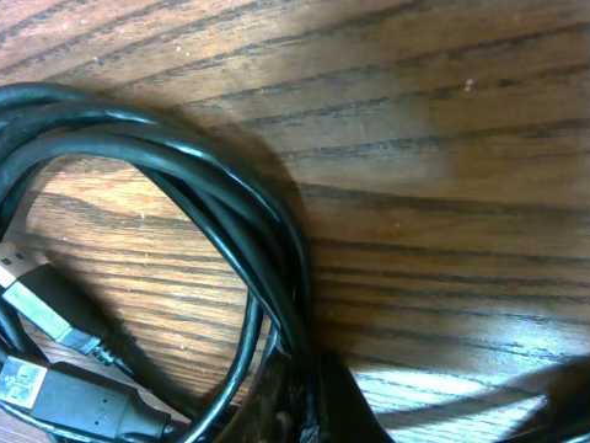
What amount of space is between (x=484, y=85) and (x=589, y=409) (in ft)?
0.22

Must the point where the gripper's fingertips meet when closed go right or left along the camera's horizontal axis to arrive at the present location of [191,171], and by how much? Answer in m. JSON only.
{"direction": "left", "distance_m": 0.027}

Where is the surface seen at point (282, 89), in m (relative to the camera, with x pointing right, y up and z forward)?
(-0.002, 0.026, 0.079)

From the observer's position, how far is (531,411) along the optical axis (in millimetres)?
83

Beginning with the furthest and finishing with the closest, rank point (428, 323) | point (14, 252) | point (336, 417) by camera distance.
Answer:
point (14, 252), point (428, 323), point (336, 417)

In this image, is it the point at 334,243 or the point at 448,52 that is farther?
the point at 334,243

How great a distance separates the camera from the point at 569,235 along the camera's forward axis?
0.221ft

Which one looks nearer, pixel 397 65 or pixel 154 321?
pixel 397 65

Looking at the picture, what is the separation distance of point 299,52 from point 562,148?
49 millimetres

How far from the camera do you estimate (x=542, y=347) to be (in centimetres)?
7.7

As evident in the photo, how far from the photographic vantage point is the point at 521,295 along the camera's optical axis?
0.07 meters

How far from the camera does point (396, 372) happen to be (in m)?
0.09

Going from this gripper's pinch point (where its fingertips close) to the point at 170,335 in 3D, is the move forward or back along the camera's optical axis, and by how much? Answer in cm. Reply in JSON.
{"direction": "forward", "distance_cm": 2.7}

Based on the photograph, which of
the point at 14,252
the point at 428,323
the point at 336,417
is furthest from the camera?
the point at 14,252

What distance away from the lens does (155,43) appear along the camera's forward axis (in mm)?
87

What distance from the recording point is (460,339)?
3.28 inches

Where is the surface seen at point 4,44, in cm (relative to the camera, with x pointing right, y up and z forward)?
(-7.4, 4.5, 10.4)

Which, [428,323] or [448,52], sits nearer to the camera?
[448,52]

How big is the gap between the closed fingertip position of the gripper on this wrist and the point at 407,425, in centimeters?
2.8

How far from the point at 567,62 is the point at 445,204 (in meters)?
0.03

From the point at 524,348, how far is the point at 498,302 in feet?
0.04

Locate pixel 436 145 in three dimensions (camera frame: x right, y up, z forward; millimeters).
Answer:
(26, 14, 71)

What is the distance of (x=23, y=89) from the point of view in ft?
0.33

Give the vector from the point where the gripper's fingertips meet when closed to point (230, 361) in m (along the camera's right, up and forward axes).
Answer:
(-0.023, -0.005, 0.020)

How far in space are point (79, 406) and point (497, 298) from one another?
116 millimetres

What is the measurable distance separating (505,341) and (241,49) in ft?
0.26

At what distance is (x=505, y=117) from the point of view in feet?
0.21
